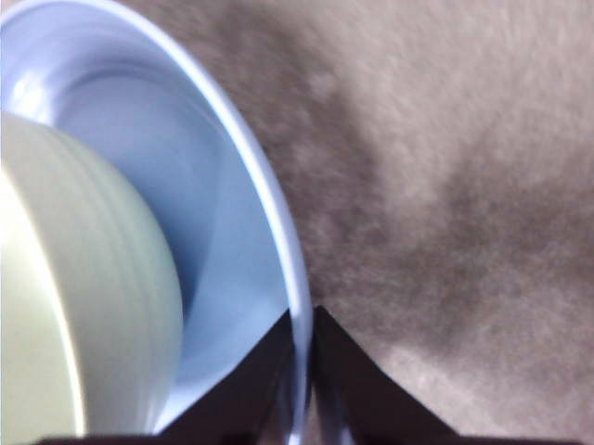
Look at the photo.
the blue plate at (224, 213) z-depth: 14 centimetres
the green bowl at (84, 307) z distance from camera: 9 centimetres
the green bowl at (84, 307) → the blue plate at (224, 213) length: 6 centimetres
the point at (381, 298) distance from the point at (398, 423): 5 centimetres
sensor-to-point at (241, 206) distance: 13 centimetres
the point at (301, 401) distance to camera: 10 centimetres
depth margin the point at (208, 195) over the point at (398, 423): 7 centimetres
